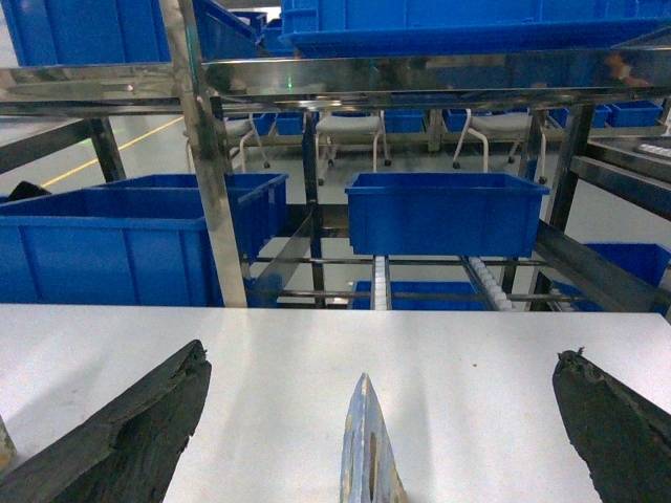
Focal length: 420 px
- closest to cam between pixel (286, 464) and pixel (528, 217)?
- Pixel (286, 464).
- which of pixel (141, 387) and pixel (203, 425) does the camera see from farther away
- Pixel (203, 425).
- Pixel (482, 27) is less than 20 centimetres from camera, true?
- No.
- Distance between pixel (141, 387) and pixel (286, 464) please
Use centimetres. No need to be exact. Write numbers in words.
- Thirty-nine centimetres.
- How far from pixel (482, 27) is pixel (528, 217) in centimetres? No need to be exact. Write numbers in words.
- Sixty-five centimetres.
- How far does pixel (128, 61) lie from the point of view of this shot in centimetres? No need to be exact. Write numbers in words.
- Seventy-seven centimetres.
- Camera-to-pixel (353, 236) range in centimetres? No need to be exact. Write numbers in words.
- One hundred five centimetres.
